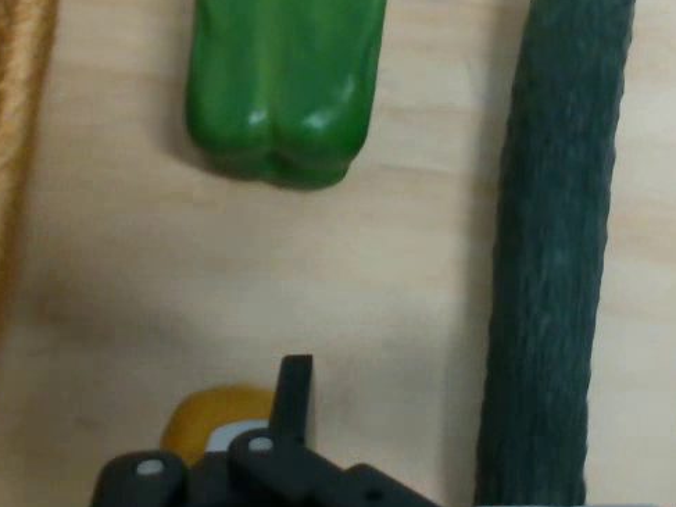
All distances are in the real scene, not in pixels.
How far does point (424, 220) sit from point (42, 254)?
0.442ft

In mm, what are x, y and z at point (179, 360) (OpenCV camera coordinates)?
(-54, 37, 288)

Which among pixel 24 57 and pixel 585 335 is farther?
pixel 585 335

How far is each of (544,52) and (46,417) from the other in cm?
21.2

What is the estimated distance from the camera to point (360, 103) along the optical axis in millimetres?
270

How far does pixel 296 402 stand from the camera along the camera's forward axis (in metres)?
0.153

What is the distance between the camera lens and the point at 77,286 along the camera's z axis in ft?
0.957

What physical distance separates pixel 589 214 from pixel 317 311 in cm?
9.9

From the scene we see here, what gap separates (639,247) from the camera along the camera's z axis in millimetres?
313

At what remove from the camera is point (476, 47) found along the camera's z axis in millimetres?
331

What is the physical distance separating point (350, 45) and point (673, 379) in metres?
0.164

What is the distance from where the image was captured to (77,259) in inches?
11.60

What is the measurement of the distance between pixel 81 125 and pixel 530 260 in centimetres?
16.7

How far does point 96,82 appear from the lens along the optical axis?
31.4 centimetres

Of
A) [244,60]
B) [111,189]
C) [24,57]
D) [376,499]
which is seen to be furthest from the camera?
[111,189]

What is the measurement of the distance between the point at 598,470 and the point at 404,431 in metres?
0.069

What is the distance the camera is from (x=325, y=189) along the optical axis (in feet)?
1.015

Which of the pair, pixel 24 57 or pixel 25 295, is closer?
pixel 24 57

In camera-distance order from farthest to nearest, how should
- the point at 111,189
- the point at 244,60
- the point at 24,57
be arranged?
the point at 111,189, the point at 244,60, the point at 24,57

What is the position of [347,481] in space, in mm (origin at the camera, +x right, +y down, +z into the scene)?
(1, 32, 118)

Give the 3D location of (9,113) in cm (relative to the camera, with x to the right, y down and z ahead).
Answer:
(-8.9, -3.8, 23.5)

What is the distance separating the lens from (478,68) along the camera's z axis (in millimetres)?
328
